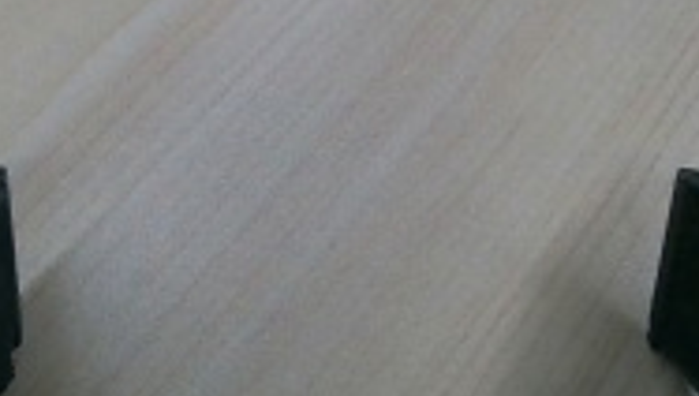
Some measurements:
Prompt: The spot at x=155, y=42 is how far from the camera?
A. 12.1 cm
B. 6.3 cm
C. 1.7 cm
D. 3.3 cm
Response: A

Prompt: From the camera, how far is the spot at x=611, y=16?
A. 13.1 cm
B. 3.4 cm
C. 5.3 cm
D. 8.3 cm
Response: A

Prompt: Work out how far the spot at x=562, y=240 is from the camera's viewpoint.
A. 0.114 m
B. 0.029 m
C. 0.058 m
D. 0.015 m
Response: A

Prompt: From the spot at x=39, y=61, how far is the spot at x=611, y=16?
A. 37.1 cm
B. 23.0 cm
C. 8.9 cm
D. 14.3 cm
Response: C

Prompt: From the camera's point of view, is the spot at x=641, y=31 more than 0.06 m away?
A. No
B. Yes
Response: B

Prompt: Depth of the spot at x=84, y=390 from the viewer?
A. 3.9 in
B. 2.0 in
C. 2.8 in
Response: A

